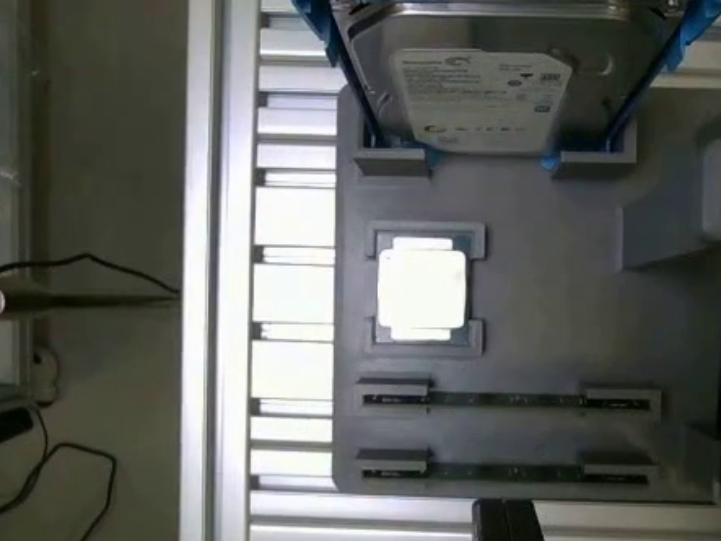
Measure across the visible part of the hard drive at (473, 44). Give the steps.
Physical size ≈ 10.8 cm
Opposite edges: (327, 43), (680, 47)
Size in pixels = sqrt((680 - 327)^2 + (47 - 43)^2) = 353 px
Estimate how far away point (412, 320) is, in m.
0.308
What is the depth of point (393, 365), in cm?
32.2
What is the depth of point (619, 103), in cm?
24.2
